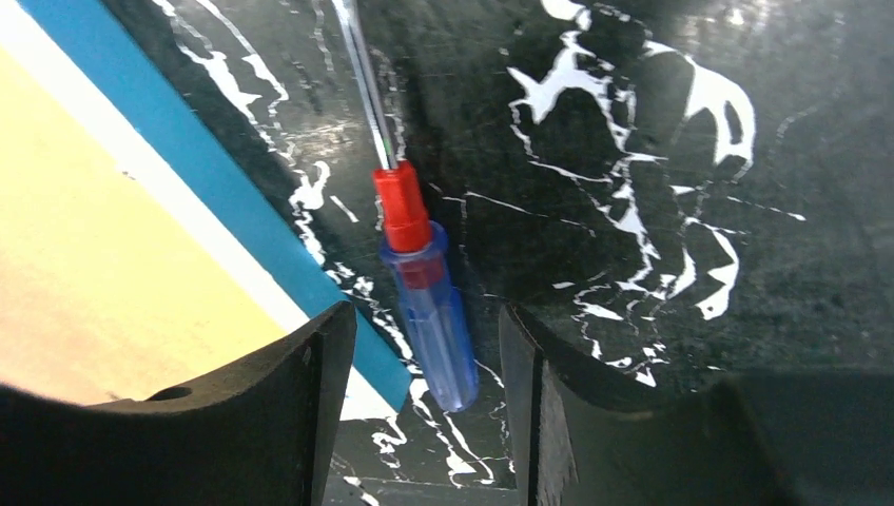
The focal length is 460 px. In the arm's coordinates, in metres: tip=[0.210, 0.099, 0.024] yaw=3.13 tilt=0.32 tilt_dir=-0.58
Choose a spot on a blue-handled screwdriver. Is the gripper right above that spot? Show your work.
Blue-handled screwdriver: pixel (436, 337)
Where the gripper would land: (423, 311)
Error right in the image ≈ 0.004 m
Error up in the image ≈ -0.010 m
Image right, in the arm's axes = (cos(yaw), sin(yaw)) = (cos(3.13), sin(3.13)) = (-1.000, 0.012)
Image up, in the arm's axes = (-sin(yaw), cos(yaw)) = (-0.012, -1.000)
Move = error right × image right + error up × image up = 0.004 × (-1.000, 0.012) + (-0.010) × (-0.012, -1.000) = (-0.004, 0.010) m
New position = tip + move = (0.210, 0.099) + (-0.004, 0.010) = (0.206, 0.109) m
Distance to move = √((-0.004)² + 0.010²) = 0.011 m
Lined up (within 0.02 m)? 0.011 < 0.02, so yes
